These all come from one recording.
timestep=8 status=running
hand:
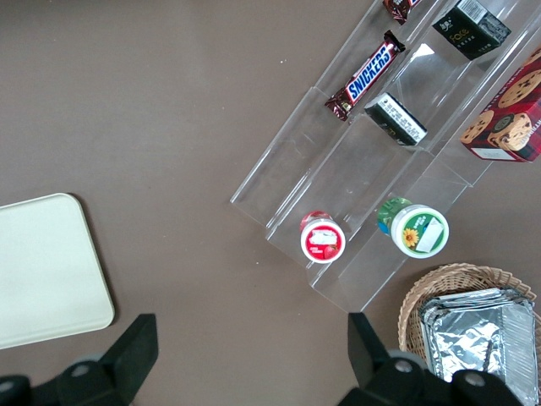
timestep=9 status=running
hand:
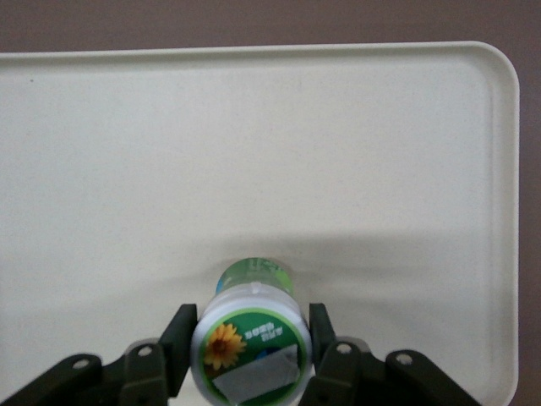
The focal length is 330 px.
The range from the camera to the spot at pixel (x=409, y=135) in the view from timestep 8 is 41 centimetres.
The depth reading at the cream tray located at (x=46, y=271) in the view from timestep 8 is 61 centimetres.
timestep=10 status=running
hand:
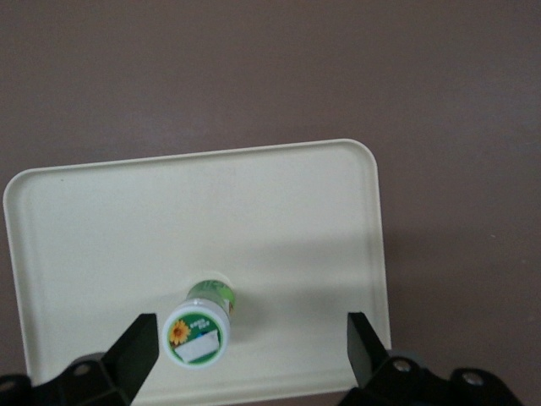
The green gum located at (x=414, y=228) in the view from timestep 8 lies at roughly 33 centimetres from the camera.
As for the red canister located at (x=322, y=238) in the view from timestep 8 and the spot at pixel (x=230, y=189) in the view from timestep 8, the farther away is the spot at pixel (x=230, y=189) in the view from timestep 8.
